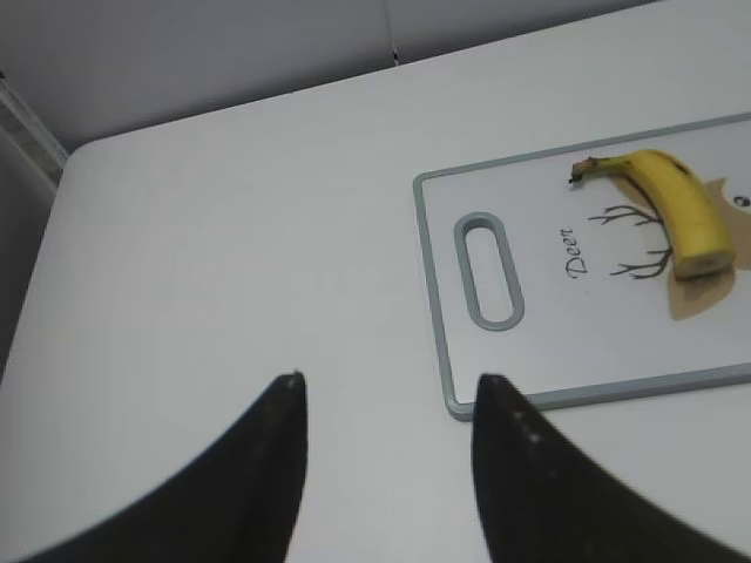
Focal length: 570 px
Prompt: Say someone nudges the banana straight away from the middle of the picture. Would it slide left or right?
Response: right

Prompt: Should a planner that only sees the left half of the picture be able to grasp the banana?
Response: no

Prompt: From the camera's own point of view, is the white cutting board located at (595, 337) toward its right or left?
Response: right

